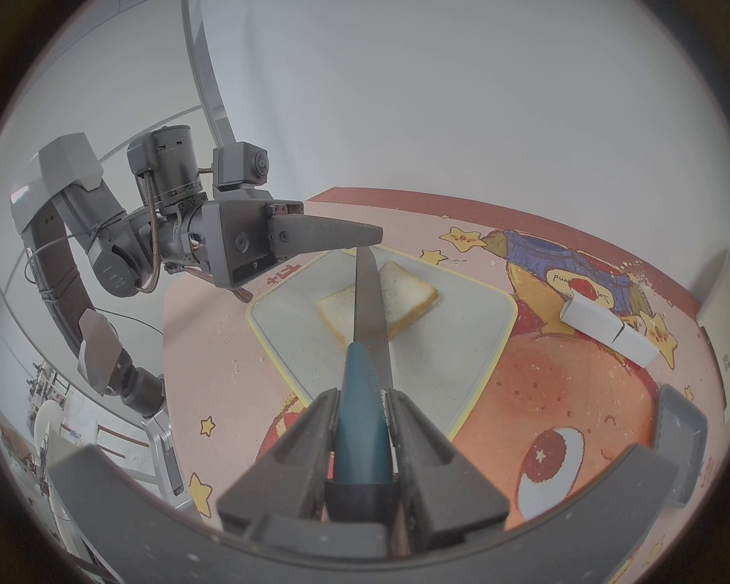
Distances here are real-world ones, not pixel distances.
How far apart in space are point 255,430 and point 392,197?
0.477m

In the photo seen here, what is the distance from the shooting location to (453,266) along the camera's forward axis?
0.222m

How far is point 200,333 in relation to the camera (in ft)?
0.729

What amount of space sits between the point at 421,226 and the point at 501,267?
0.146 metres

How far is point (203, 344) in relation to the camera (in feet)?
0.673

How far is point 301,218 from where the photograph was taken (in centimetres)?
11.2

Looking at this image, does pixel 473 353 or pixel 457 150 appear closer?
pixel 473 353

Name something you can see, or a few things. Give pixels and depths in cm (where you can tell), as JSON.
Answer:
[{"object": "knife", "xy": [369, 305]}, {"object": "pale cutting board", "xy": [470, 334], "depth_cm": 15.2}, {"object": "small white box", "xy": [600, 324]}, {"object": "flat dark grey dish", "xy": [680, 433]}]

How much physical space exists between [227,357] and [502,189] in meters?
0.504

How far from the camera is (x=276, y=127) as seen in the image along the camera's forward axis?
59.8 centimetres

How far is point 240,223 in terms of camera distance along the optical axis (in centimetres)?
9.3

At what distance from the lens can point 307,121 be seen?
492mm

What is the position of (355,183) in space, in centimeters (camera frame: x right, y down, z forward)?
(-3.1, -32.9, 54.9)

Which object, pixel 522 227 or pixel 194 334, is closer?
pixel 194 334

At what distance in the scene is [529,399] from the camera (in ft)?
0.345

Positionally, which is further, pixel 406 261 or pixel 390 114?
pixel 390 114

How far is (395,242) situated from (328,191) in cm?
44.0

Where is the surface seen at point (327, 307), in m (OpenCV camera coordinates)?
(-0.037, 0.015, 0.191)
